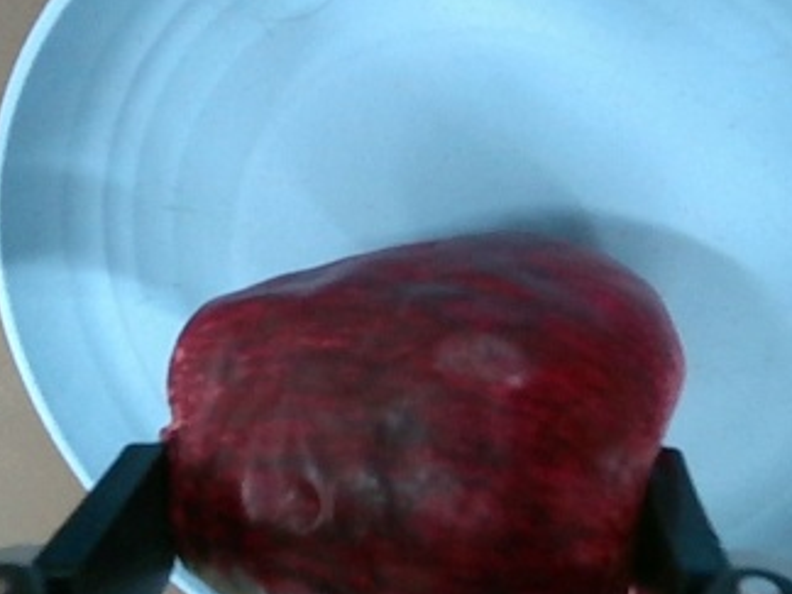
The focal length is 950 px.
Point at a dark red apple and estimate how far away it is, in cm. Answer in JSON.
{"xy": [416, 429], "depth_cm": 12.5}
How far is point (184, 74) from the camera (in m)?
0.177
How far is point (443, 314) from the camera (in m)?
0.134
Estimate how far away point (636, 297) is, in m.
0.148
